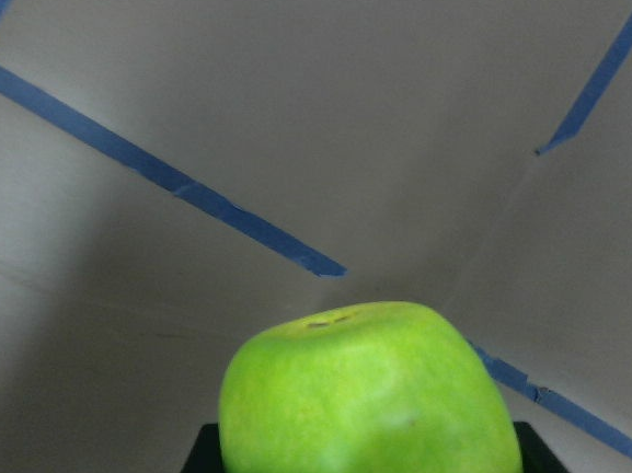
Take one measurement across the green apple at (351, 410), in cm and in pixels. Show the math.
Physical span ~ 8.2 cm
Edge pixels: (219, 410), (506, 410)
Span in pixels = 506 - 219 = 287 px
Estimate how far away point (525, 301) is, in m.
0.25
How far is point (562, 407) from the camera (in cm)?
26.1
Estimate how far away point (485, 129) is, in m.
0.24
